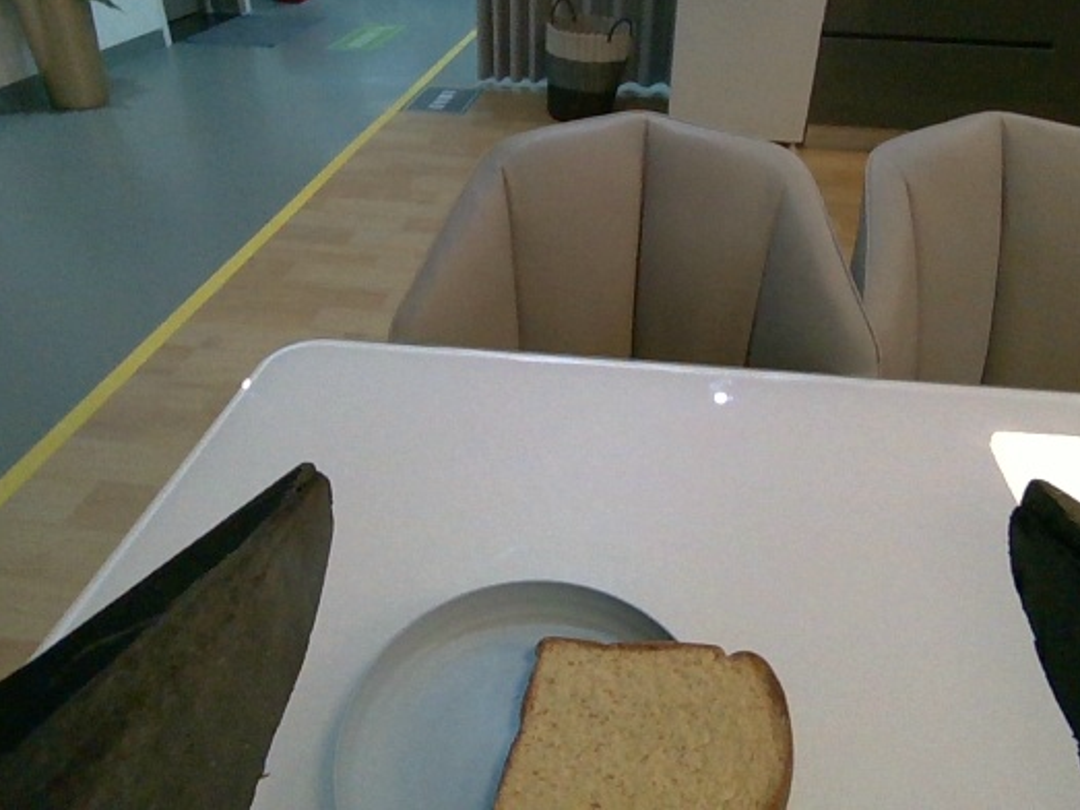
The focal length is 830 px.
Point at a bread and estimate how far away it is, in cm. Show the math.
Position in the image: (659, 726)
Edges: (521, 724), (789, 724)
Size in pixels = 789 − 521 = 268 px
Actual size ≈ 13.5 cm
Distance = focal length × actual size ÷ size in pixels = 830 × 13.5 ÷ 268 = 41.8 cm
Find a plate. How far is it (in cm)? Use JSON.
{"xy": [430, 726], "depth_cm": 43.9}
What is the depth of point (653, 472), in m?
0.644
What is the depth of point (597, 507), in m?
0.605
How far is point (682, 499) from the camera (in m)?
0.616
